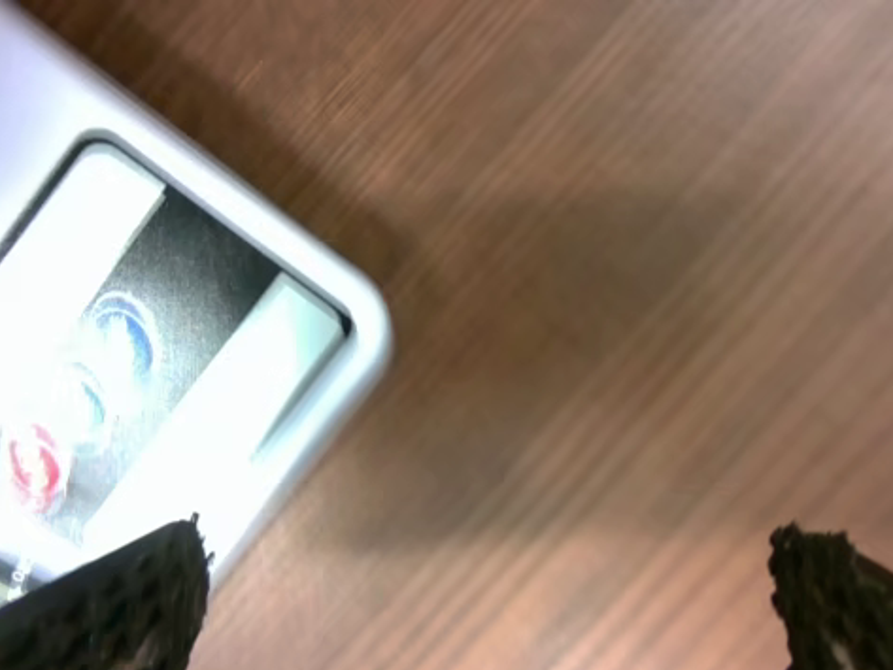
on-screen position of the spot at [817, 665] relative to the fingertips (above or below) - Below
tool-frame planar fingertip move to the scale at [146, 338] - Left: 63 mm, up: 25 mm
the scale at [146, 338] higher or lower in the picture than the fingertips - Higher
